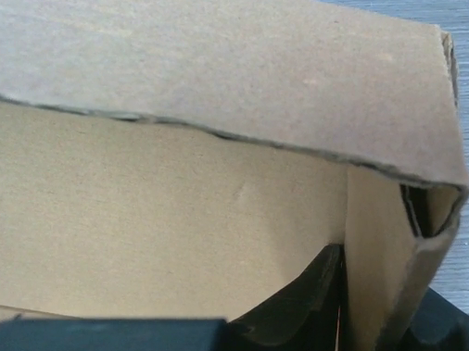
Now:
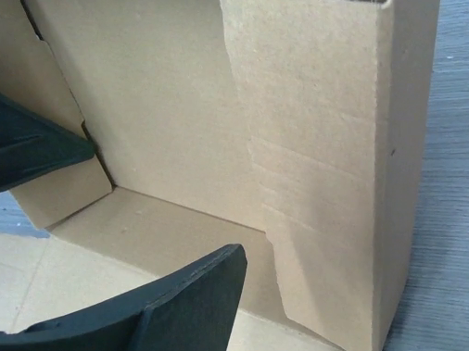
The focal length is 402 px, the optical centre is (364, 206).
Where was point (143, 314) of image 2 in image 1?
on the gripper
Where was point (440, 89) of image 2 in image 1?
hidden
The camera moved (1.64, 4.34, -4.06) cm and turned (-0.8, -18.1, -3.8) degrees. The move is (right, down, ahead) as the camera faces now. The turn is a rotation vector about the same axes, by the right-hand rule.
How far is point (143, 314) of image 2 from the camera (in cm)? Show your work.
Same point in image 1: it moves with the camera, so can't triangulate
Depth ≈ 8.4 cm
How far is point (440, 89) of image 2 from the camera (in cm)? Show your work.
Same point in image 1: hidden, so can't triangulate
Depth ≈ 28.5 cm
